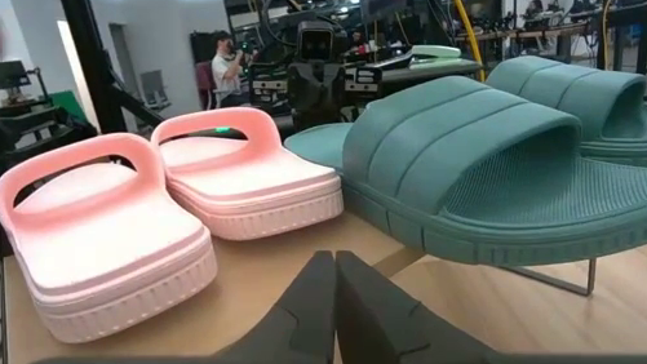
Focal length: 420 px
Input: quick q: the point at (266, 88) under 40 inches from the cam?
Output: yep
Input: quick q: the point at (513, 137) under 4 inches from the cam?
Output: nope
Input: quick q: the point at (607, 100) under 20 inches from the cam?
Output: yep
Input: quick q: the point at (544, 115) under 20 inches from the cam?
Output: yep
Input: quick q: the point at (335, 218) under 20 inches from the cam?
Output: yep
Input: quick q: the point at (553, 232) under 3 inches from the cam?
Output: nope
